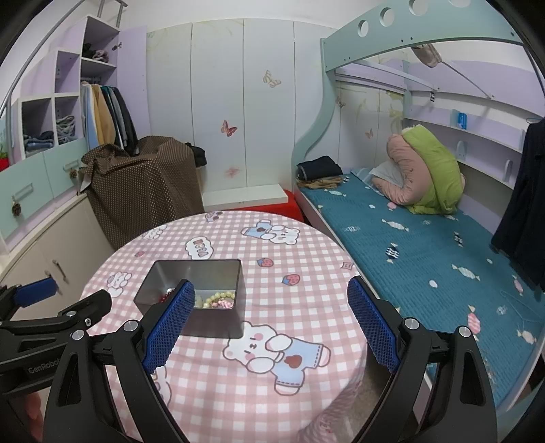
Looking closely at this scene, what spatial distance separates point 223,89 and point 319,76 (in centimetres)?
77.1

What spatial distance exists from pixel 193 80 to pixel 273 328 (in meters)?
1.68

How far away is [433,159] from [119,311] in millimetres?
1653

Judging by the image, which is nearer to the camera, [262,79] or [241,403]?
[241,403]

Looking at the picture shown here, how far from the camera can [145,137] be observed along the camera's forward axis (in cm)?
127.3

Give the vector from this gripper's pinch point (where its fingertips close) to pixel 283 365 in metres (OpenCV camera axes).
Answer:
(0.018, 0.135, 0.090)

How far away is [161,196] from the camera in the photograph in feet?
2.89

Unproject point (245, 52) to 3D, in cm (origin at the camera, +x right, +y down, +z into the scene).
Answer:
(-16.9, -132.2, 119.2)

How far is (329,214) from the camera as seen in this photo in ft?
3.90

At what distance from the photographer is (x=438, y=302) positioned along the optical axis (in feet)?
1.80

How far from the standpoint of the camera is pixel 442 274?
26.08 inches

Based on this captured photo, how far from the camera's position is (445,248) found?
0.81 m

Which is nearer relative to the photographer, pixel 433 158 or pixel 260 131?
pixel 433 158

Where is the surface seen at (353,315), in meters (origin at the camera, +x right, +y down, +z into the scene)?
(0.127, 0.132, 0.278)

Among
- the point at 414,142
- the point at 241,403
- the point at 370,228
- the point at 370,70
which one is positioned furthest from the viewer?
the point at 370,70

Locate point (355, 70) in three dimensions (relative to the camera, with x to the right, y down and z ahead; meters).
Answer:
(0.727, -1.302, 1.291)

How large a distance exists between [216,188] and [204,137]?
0.44 meters

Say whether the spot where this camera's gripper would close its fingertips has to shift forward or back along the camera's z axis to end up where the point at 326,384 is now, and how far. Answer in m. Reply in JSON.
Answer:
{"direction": "forward", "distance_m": 0.060}

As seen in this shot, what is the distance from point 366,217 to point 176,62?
1.75 meters

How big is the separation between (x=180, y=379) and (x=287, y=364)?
0.458ft

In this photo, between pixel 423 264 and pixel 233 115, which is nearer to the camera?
pixel 423 264

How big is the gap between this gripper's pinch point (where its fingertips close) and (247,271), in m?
0.26

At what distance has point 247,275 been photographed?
0.37m

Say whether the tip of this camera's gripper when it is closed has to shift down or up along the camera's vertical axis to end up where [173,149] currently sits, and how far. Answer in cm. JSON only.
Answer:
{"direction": "up", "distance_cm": 47.0}

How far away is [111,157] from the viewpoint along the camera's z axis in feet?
2.85

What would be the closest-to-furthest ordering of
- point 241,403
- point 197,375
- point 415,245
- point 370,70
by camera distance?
point 241,403, point 197,375, point 415,245, point 370,70

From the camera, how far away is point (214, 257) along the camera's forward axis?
0.42 metres
